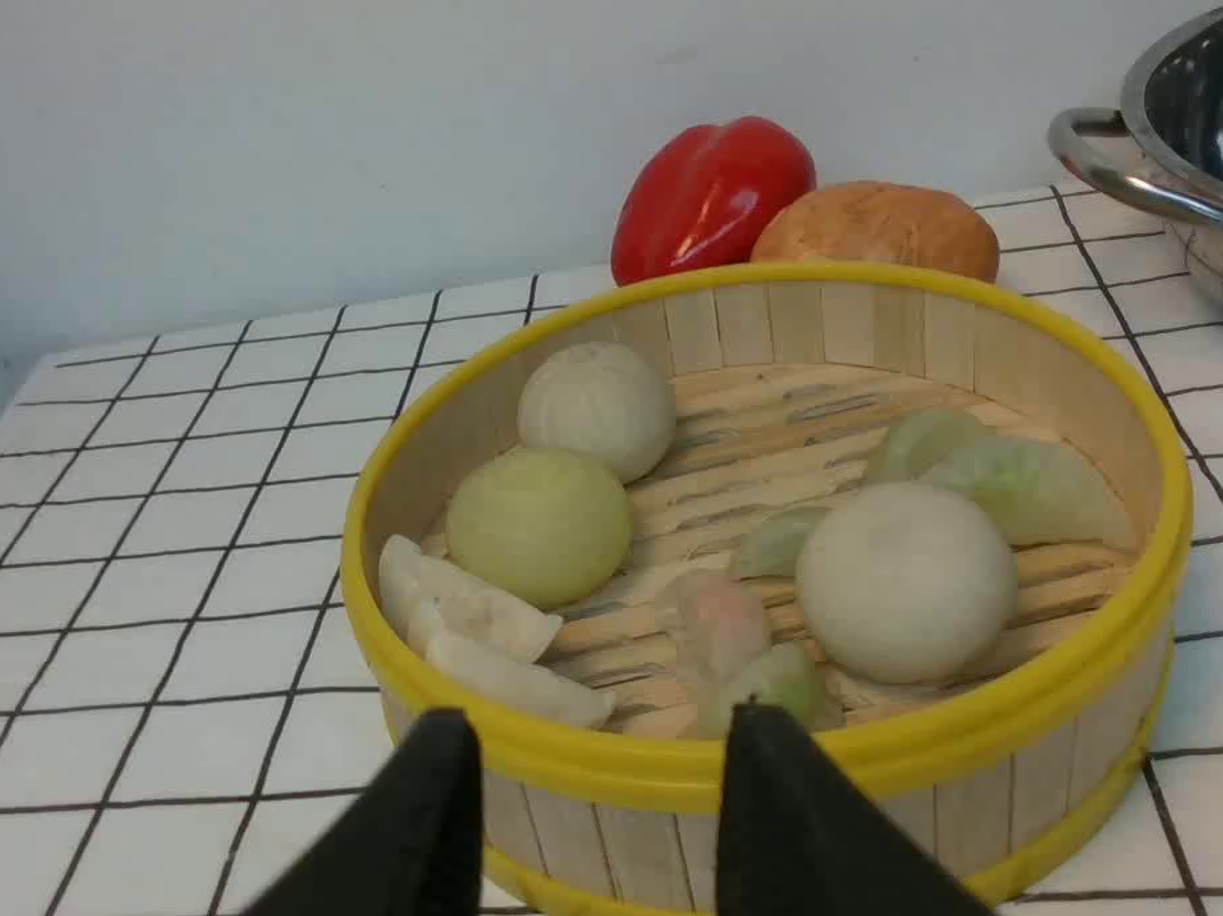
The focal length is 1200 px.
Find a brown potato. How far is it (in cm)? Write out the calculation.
Pixel: (880, 222)
Endpoints: (773, 217), (995, 236)
Apparent size = sqrt((995 - 773)^2 + (236 - 217)^2) = 223 px
Real size: about 8.1 cm
Distance from the camera = focal length * real size / apparent size = 1200 * 8.1 / 223 = 43.6 cm
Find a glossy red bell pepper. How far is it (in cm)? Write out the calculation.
Pixel: (732, 171)
Endpoints: (620, 212), (816, 174)
Apparent size = sqrt((816 - 620)^2 + (212 - 174)^2) = 200 px
Real size: about 7.9 cm
Distance from the camera = focal length * real size / apparent size = 1200 * 7.9 / 200 = 47.4 cm
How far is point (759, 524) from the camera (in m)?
0.353
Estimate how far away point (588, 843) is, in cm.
26.3
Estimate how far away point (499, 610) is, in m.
0.310
